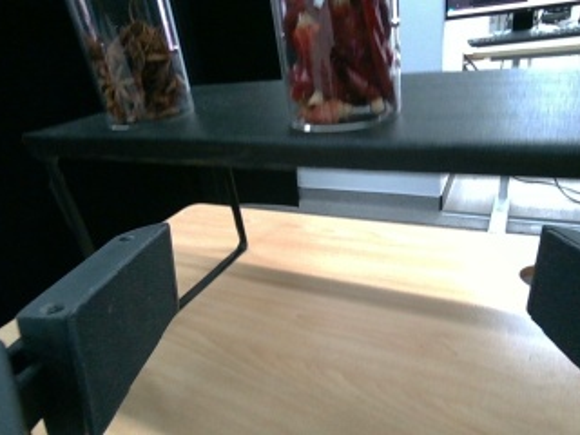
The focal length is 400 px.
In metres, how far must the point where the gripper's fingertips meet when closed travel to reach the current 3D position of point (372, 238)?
0.325

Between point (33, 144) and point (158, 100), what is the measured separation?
0.110m

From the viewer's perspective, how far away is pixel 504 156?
162mm

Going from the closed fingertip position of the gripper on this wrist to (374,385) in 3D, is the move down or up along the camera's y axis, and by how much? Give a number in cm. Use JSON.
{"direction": "down", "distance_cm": 10.2}

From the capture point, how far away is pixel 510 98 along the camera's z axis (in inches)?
8.91

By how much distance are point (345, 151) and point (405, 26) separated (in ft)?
6.397

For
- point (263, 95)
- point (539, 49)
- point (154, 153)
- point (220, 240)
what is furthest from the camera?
point (539, 49)

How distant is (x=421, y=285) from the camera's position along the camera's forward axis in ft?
1.103

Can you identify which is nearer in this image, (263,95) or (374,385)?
(374,385)

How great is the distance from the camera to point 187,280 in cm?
41.7

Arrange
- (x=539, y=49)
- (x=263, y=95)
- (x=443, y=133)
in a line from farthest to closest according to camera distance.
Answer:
(x=539, y=49), (x=263, y=95), (x=443, y=133)

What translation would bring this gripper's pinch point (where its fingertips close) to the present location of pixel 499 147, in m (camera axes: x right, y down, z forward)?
(0.073, -0.037, 0.051)

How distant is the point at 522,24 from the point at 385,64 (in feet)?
6.462

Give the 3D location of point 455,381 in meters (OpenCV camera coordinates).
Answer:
(0.105, 0.104, 0.241)

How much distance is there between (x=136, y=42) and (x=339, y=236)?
274 millimetres

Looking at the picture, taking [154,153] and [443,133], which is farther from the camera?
[154,153]

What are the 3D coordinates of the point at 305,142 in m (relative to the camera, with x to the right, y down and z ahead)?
(0.008, -0.038, 0.200)

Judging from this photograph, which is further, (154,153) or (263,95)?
(263,95)

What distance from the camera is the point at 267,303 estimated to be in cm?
35.5

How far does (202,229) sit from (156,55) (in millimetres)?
287

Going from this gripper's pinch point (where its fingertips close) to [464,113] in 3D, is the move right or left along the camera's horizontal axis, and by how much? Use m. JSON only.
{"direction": "right", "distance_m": 0.079}

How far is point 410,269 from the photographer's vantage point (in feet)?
1.188

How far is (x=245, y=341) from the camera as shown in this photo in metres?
0.314

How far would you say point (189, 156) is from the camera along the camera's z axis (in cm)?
23.8

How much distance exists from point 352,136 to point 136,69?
165 mm

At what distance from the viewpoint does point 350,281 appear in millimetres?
362

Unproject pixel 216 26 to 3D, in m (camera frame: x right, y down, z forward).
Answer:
(-0.262, -0.689, 1.439)
